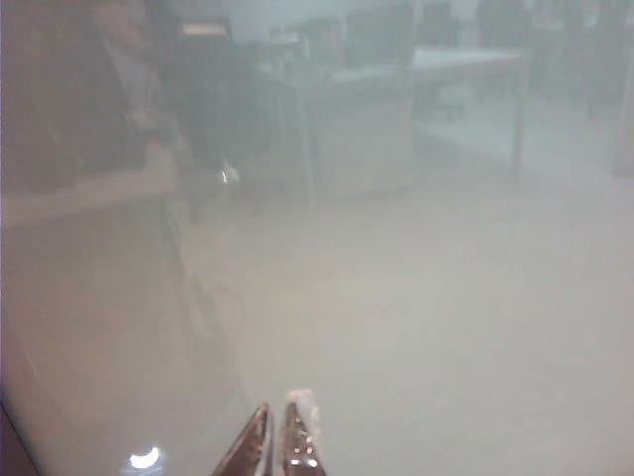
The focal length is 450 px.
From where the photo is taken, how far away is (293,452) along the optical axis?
0.261 ft
